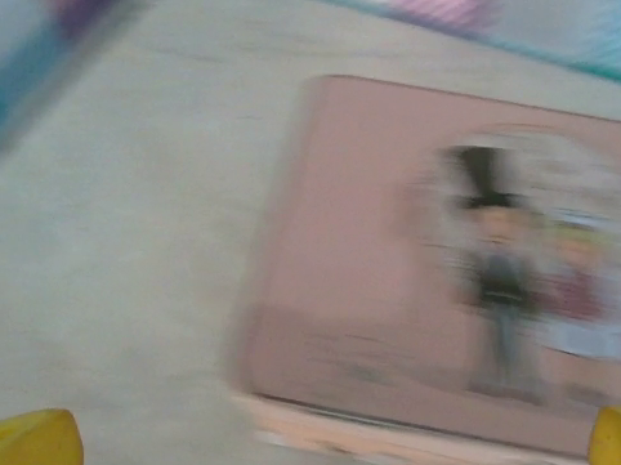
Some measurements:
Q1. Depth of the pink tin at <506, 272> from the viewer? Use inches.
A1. 8.2 inches

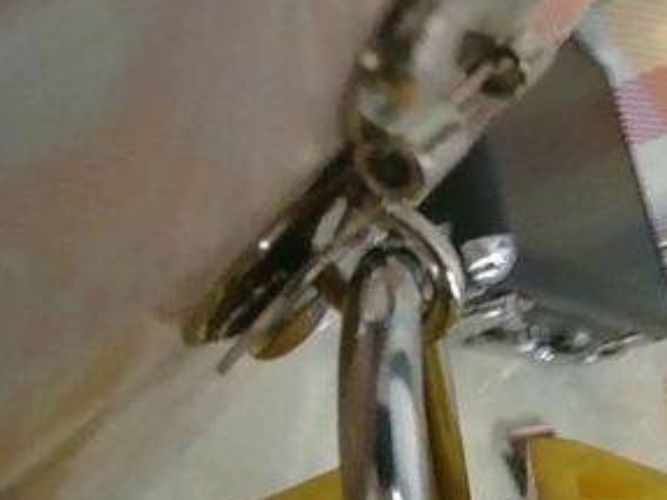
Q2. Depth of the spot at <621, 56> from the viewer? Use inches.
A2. 25.2 inches

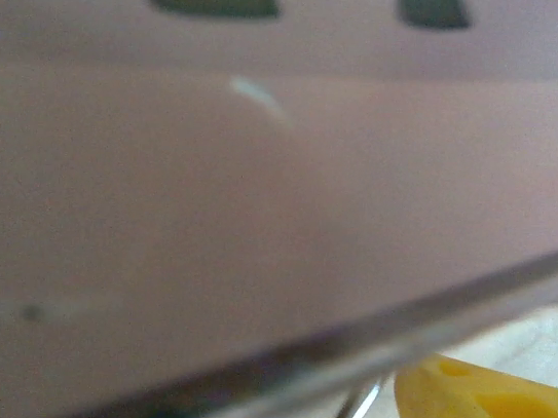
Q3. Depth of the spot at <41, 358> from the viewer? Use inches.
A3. 3.3 inches

